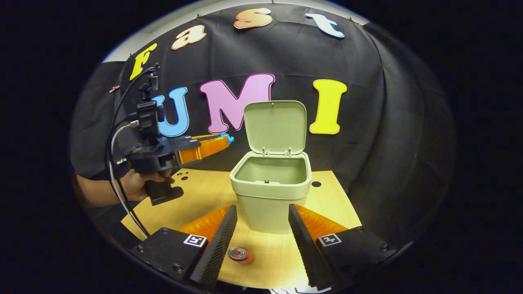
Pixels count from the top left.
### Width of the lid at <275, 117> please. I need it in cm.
18.7 centimetres or so.

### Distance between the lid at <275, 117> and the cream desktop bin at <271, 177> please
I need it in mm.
That's roughly 256 millimetres.

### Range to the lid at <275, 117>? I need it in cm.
37.6 centimetres from the camera.

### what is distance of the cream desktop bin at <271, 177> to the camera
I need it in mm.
About 503 millimetres.

